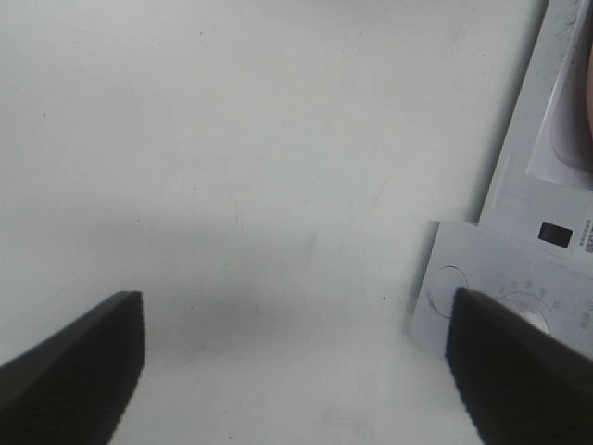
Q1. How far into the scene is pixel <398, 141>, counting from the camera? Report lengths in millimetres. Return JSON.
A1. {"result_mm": 336}

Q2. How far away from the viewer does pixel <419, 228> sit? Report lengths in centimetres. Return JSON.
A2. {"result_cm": 36.1}

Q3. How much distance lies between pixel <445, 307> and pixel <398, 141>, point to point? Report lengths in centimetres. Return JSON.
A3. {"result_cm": 12.0}

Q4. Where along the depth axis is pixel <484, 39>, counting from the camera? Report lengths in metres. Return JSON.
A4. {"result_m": 0.343}

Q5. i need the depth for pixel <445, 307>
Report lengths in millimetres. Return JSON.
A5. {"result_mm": 312}

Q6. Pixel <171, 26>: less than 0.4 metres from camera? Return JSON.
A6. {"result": true}

